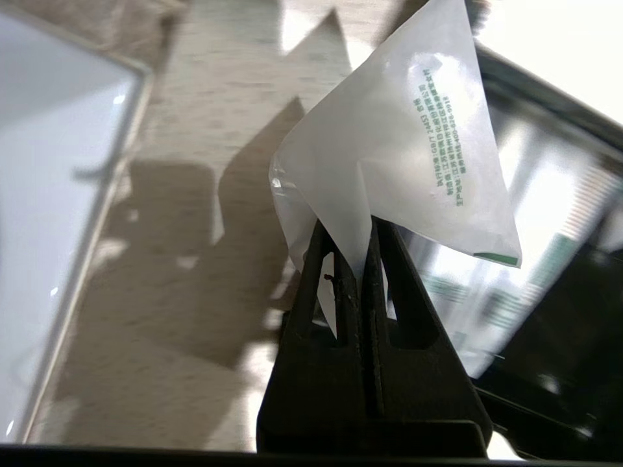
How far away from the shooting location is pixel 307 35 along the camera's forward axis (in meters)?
0.198

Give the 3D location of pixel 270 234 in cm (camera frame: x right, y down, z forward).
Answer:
(-2.0, 0.1, 21.7)

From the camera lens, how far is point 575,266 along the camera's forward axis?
0.717ft

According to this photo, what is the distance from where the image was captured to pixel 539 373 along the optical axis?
0.234 metres

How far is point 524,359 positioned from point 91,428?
9.74 inches

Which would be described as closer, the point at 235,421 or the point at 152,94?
the point at 152,94

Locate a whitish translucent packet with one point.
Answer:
(402, 150)

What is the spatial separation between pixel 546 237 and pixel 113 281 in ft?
0.725

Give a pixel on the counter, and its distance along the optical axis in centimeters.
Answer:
(181,272), 21.9 centimeters

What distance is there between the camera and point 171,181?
20.8 cm

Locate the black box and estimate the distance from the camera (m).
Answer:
(616,312), 0.229 m

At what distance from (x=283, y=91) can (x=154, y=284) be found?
0.117m

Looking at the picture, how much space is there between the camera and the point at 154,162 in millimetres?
205

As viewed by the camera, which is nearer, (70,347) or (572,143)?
(572,143)

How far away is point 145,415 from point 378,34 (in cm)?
23.7

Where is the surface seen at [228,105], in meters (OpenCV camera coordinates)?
(-0.039, -0.061, 0.201)

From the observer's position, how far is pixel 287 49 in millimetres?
198

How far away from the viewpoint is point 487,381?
9.15 inches

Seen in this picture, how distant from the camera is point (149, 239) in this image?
0.701 feet
